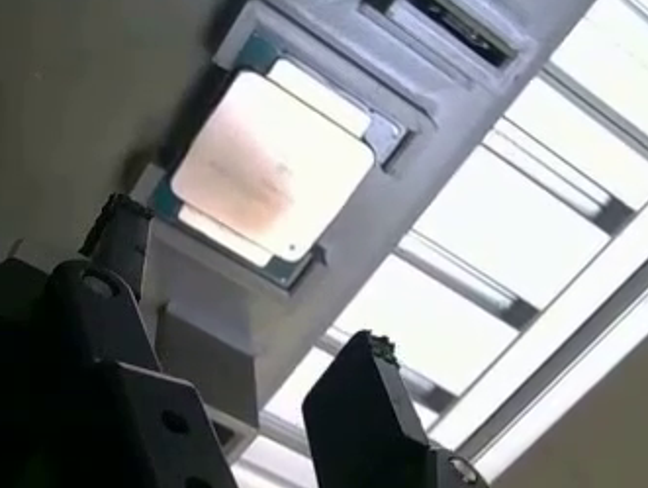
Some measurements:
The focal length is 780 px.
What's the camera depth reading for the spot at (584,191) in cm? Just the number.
24.1
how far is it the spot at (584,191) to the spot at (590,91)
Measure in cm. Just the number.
3.0
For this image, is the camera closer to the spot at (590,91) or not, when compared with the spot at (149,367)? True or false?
False.
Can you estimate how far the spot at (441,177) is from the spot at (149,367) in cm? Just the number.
14.5
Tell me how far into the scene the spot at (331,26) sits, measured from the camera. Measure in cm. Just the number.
20.2
